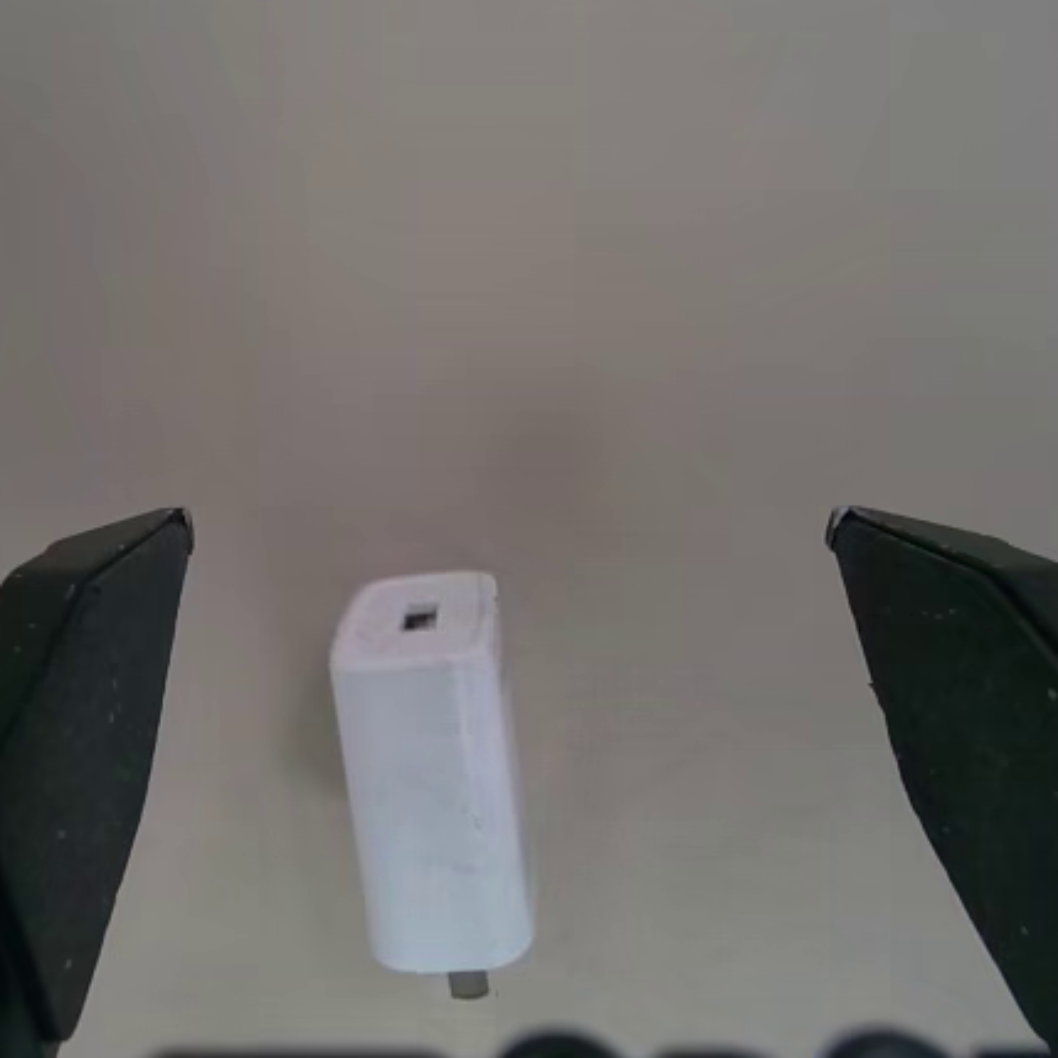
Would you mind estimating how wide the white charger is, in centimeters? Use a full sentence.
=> Measured across, the white charger comes to 2.4 centimeters.
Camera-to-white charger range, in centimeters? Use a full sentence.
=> The camera sees the white charger at a depth of 14.3 centimeters.
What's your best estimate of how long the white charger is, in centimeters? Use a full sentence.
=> Taking its longest dimension, the white charger measures about 6.0 centimeters.
